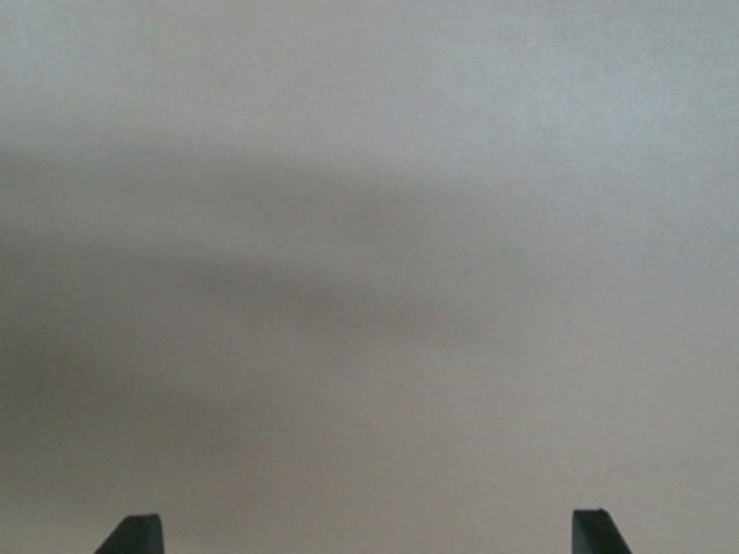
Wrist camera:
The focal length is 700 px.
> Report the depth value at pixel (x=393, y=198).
0.497 m.
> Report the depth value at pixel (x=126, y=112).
0.509 m.
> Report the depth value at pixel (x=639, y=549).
0.526 m.
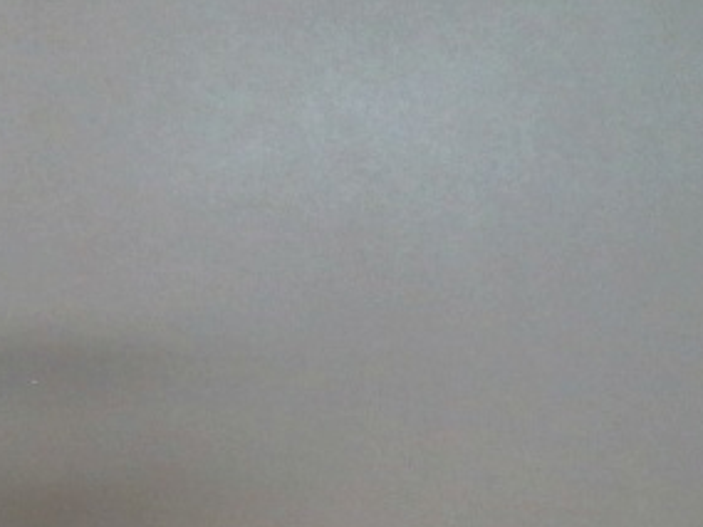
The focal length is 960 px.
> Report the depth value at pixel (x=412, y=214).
0.578 m.
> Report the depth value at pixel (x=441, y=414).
0.587 m.
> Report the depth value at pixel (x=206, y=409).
0.565 m.
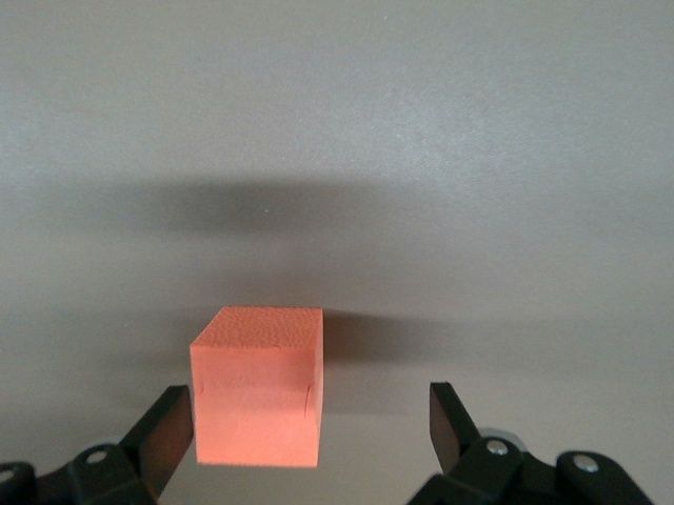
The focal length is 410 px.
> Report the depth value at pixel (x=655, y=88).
0.202 m.
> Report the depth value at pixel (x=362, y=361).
0.230 m.
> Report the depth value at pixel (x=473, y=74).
0.203 m.
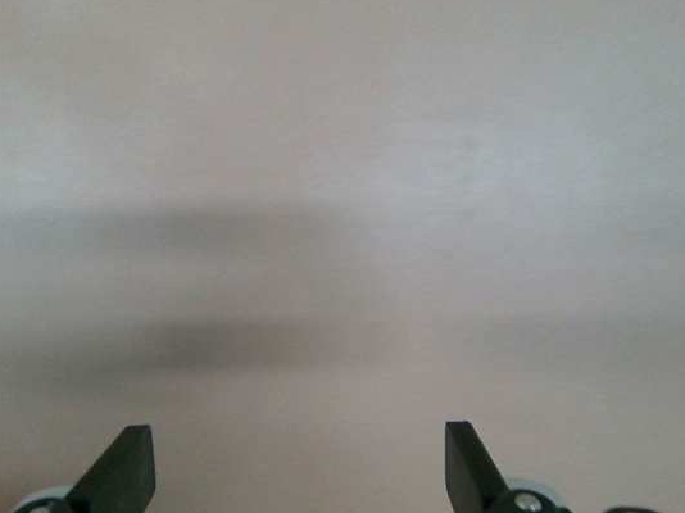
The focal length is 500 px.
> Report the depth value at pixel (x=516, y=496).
0.109 m.
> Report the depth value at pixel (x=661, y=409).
0.358 m.
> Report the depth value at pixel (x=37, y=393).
0.353 m.
